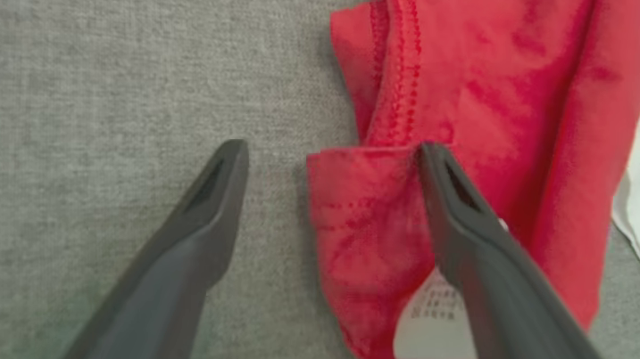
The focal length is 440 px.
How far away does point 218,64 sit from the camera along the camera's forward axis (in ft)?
0.366

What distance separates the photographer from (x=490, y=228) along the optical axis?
0.262 feet

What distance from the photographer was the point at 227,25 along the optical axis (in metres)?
0.114

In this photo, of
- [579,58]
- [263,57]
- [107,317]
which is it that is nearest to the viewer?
[107,317]

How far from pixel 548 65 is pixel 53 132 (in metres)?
0.141

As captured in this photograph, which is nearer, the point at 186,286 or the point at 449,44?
the point at 186,286

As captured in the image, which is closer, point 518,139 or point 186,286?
point 186,286

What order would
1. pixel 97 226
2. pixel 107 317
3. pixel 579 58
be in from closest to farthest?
pixel 107 317
pixel 97 226
pixel 579 58

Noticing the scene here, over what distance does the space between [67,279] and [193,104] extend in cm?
4.7

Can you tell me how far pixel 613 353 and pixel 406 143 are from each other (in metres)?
0.124

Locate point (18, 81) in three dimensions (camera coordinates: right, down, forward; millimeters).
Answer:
(-66, -21, 92)

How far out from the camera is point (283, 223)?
11.4 centimetres

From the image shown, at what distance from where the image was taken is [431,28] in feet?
0.369

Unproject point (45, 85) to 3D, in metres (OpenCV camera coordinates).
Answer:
(-0.061, -0.021, 0.094)

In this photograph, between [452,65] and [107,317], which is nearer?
[107,317]

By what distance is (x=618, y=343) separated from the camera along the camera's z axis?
6.51 inches

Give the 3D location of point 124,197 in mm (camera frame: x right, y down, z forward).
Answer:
(-44, 4, 98)

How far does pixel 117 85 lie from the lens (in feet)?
0.330

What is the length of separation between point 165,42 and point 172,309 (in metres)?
0.068

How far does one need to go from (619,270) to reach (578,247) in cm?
7.2

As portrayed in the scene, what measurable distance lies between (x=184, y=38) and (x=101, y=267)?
5.8cm

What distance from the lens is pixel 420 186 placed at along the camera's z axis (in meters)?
0.110

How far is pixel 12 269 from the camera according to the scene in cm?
8.8
